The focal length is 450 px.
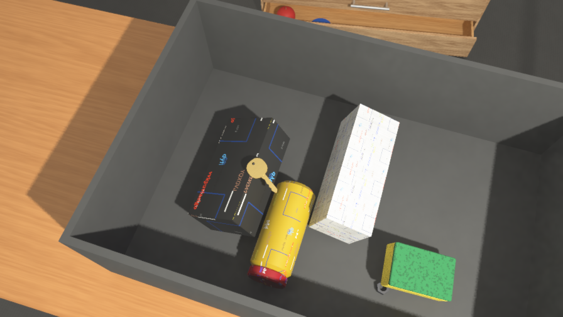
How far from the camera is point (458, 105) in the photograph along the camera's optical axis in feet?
2.301

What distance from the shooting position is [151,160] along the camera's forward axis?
0.686 m

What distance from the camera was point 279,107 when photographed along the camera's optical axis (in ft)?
2.601

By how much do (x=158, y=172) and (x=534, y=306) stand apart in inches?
22.89

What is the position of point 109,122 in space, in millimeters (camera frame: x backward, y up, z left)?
(-790, 63, 301)

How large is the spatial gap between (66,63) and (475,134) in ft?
2.440

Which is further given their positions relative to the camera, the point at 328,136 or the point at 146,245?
the point at 328,136

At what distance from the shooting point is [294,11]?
1.861 meters

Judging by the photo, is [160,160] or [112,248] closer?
[112,248]

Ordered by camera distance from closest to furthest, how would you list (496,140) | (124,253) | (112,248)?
(112,248), (124,253), (496,140)

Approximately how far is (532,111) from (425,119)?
160 millimetres

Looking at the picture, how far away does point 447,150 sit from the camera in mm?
752

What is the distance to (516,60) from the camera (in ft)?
5.946

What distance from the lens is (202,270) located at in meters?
0.674

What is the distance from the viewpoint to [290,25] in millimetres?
663

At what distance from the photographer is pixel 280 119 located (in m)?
0.783

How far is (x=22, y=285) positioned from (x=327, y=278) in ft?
1.477

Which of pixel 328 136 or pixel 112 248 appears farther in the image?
pixel 328 136

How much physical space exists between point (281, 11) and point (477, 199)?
1.343 metres

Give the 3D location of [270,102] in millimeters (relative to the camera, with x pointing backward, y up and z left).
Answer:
(-798, 99, 19)

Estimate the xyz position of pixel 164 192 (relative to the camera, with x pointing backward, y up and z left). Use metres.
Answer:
(-0.729, -0.054, 0.188)

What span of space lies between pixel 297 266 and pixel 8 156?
0.520 m

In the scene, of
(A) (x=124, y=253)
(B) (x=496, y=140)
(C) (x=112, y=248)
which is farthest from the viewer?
(B) (x=496, y=140)
